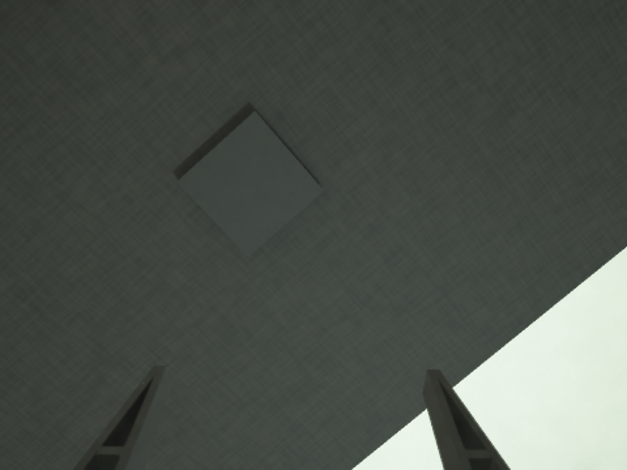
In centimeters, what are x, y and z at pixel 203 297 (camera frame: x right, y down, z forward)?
(-6.0, 3.4, 25.6)

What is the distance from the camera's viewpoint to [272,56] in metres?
0.233

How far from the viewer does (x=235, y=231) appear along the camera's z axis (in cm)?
24.3

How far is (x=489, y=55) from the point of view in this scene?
246 millimetres

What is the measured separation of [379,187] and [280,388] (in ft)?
0.424

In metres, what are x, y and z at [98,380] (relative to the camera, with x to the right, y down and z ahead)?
(-0.119, 0.081, 0.260)

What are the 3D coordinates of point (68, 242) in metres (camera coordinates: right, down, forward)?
(-0.126, 0.004, 0.241)

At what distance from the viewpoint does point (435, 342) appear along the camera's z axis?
0.917 feet

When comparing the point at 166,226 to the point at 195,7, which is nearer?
the point at 195,7

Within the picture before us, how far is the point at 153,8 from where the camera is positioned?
0.222 meters

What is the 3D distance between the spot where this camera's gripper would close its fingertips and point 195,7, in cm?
19.4

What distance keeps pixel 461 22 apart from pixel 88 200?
8.28 inches

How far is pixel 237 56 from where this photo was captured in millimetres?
231

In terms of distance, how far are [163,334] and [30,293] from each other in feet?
0.233

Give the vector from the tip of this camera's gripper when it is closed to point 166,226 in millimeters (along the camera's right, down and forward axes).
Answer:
(-73, -36, 145)

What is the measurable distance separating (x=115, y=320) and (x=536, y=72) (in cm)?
26.1

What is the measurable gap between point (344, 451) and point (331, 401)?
0.036 metres

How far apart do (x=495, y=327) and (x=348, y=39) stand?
0.184 metres

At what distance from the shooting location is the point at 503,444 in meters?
1.378

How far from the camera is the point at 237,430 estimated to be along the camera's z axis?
27.7 centimetres

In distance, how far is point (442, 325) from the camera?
0.277 metres
